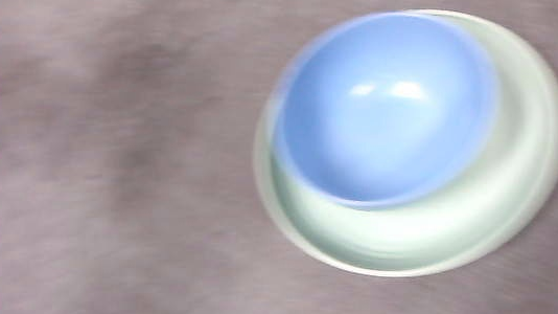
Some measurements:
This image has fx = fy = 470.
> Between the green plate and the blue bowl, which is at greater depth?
The blue bowl
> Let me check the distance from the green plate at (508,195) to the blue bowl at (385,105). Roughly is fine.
0.12 m
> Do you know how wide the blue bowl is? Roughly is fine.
0.14 m
